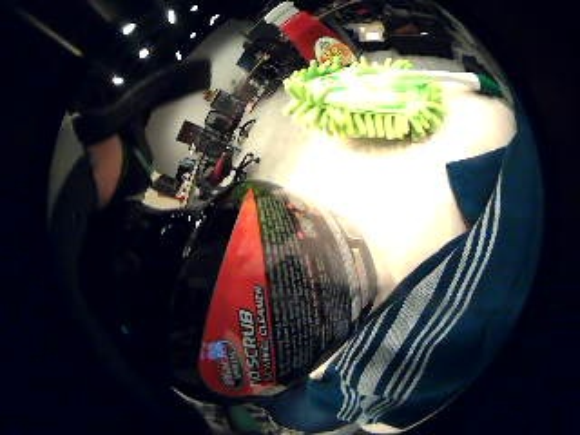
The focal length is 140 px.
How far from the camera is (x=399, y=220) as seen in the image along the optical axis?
0.09m

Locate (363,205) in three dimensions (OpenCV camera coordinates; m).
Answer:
(0.066, -0.004, 0.122)

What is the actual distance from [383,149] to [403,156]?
0.077 ft

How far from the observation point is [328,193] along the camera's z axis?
6.24 inches

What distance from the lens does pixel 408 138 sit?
96 millimetres

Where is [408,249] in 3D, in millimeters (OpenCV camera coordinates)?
(86, 30, 81)

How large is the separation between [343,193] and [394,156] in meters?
0.06

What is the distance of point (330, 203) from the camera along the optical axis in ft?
0.50

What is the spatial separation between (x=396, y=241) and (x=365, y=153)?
0.316ft

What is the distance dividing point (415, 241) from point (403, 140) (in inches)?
3.74

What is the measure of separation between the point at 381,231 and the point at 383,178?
0.160ft

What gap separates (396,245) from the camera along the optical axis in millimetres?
90

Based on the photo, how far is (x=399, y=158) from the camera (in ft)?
0.33

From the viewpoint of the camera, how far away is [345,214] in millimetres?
136

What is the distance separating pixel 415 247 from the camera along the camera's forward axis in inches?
3.02

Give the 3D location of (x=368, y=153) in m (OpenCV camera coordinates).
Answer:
(0.080, -0.060, 0.128)

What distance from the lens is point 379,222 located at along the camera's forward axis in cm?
10.7

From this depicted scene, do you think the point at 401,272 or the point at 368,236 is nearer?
the point at 401,272
